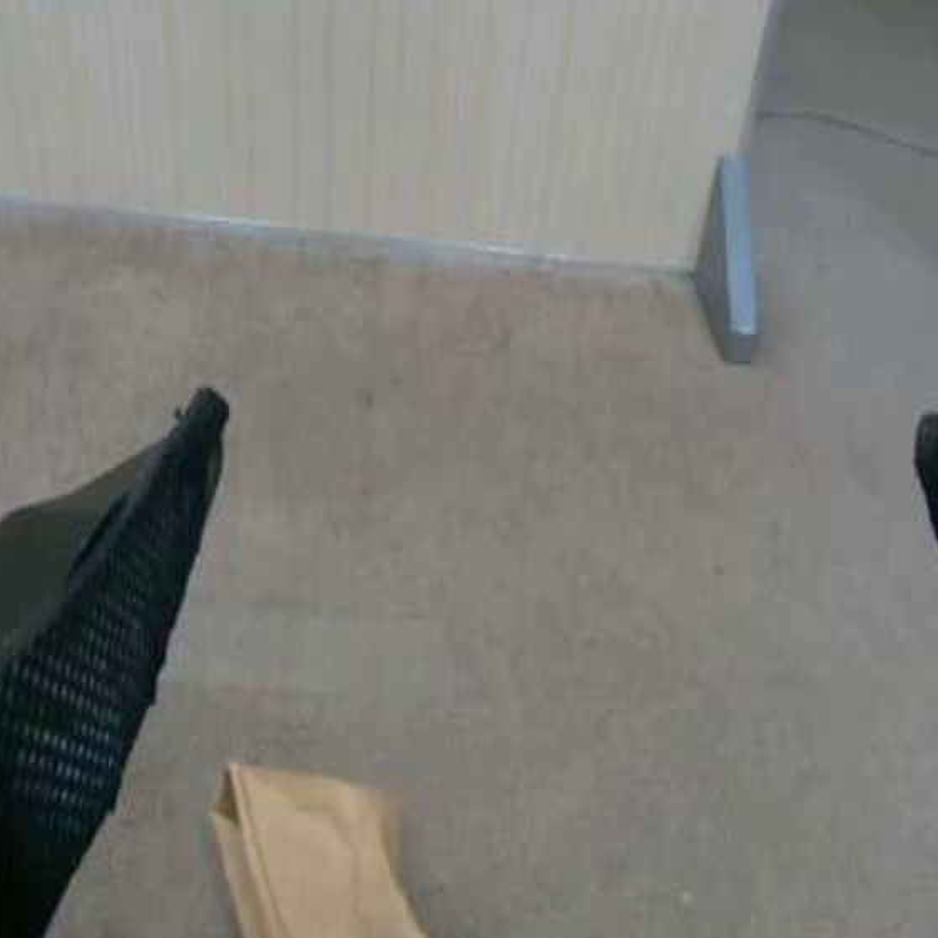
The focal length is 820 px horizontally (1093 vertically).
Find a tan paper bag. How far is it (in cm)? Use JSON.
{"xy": [306, 841], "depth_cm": 37.0}
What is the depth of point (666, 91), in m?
0.848
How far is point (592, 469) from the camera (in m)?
0.678
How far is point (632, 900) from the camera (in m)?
0.435
